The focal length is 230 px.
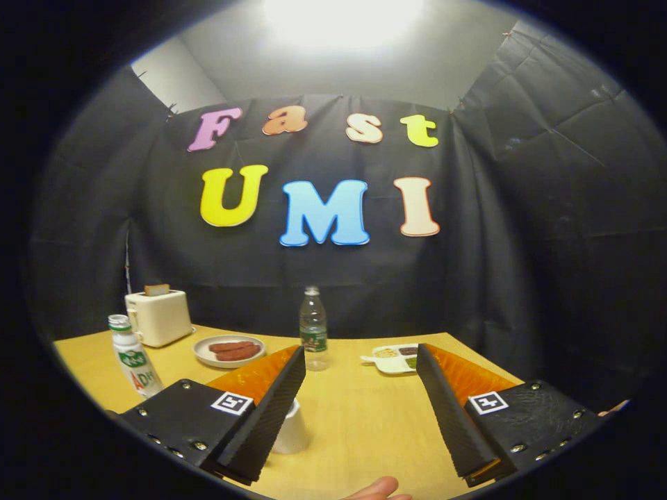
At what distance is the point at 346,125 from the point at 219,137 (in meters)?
0.65

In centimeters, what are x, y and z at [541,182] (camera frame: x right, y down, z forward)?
(73.2, -29.8, 52.8)

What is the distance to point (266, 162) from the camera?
0.91 m

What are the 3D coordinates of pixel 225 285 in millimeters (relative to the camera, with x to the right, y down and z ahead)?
(-424, 152, 808)

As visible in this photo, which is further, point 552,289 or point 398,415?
point 552,289

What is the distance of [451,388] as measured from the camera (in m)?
0.07

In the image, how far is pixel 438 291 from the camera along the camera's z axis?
2.752 ft

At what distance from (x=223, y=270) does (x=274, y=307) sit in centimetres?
25.9

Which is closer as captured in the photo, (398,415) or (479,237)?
(398,415)

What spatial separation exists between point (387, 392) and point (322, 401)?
0.376 ft

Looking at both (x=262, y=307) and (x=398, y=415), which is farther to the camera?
(x=262, y=307)

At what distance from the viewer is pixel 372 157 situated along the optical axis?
0.94 m

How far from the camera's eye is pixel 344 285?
2.752 feet

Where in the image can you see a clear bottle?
(314,328)

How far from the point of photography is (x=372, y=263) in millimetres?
855

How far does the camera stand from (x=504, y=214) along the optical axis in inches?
29.17

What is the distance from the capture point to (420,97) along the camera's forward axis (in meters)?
1.03

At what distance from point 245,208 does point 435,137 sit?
3.314ft
